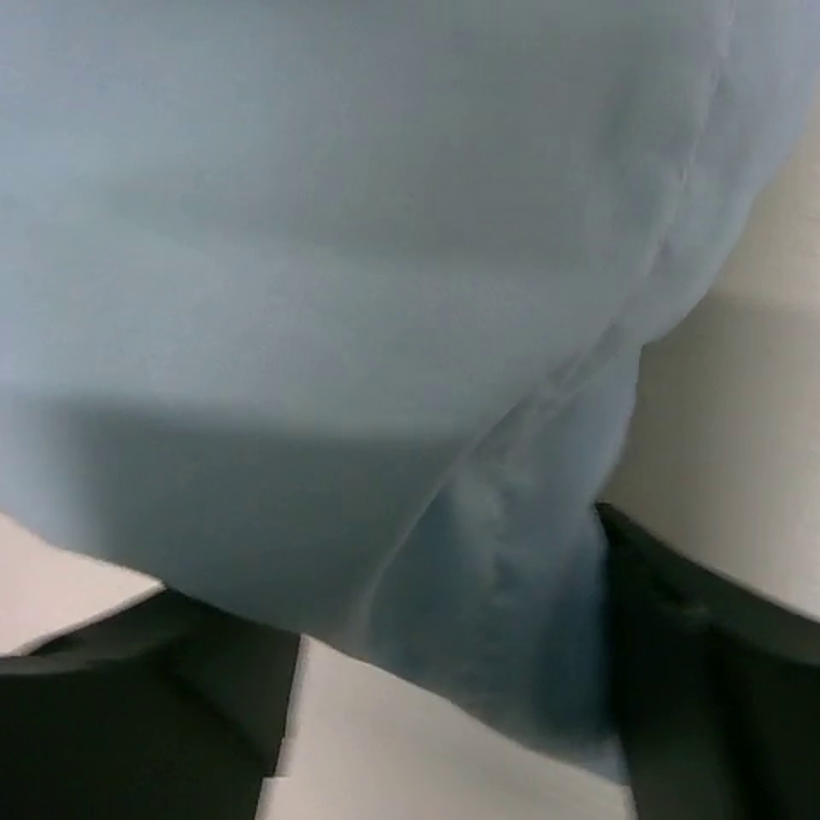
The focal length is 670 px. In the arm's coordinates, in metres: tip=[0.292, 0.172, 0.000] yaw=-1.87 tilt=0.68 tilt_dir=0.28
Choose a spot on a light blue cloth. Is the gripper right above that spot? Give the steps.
Light blue cloth: at (195, 392)
Going straight down, the gripper lands at: (468, 502)
Error right in the picture ≈ -0.007 m
Error up in the picture ≈ 0.044 m
Picture right, in the arm's axes = (cos(yaw), sin(yaw)) = (cos(-1.87), sin(-1.87)) = (-0.295, -0.956)
Picture up, in the arm's axes = (-sin(yaw), cos(yaw)) = (0.956, -0.295)
Move = error right · picture right + error up · picture up = -0.007 · (-0.295, -0.956) + 0.044 · (0.956, -0.295) = (0.044, -0.006) m
Target = tip + move = (0.292, 0.172) + (0.044, -0.006) = (0.336, 0.166) m
Distance to move = √(0.044² + (-0.006)²) = 0.044 m
Lined up (within 0.02 m)? 0.044 ≥ 0.02, so no
